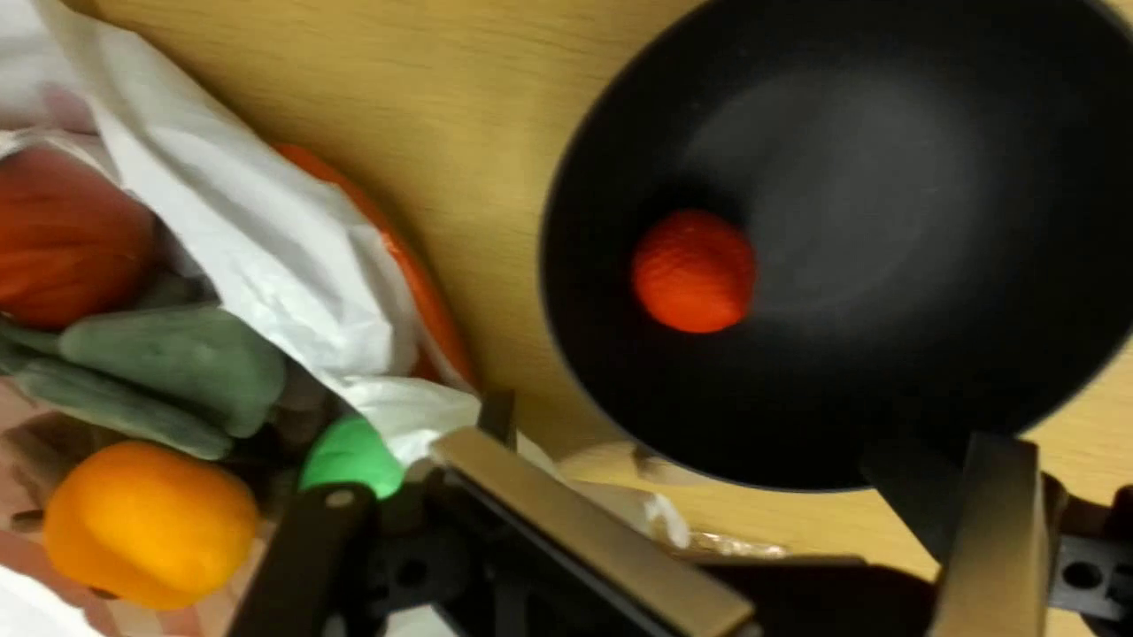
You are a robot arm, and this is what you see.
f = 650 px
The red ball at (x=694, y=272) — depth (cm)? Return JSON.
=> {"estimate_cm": 21.8}
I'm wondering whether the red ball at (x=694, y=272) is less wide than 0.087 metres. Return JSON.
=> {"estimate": true}
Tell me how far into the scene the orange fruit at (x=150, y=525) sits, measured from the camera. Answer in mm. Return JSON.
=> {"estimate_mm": 237}
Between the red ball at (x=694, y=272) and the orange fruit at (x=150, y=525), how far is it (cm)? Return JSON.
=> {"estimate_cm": 21.6}
